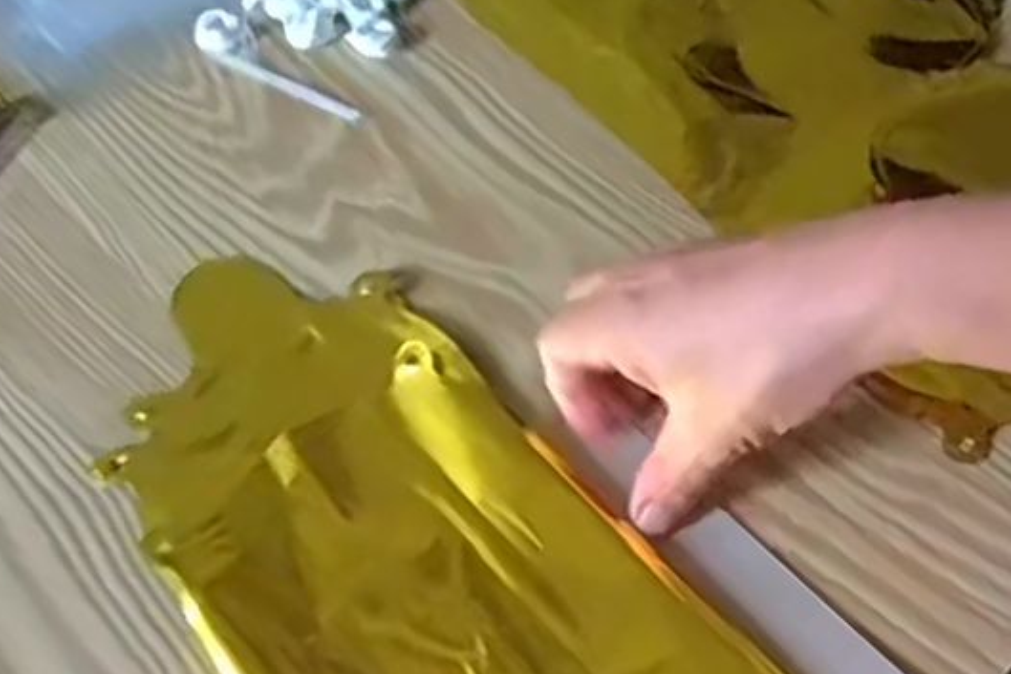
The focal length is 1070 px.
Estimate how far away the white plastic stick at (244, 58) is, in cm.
47.2
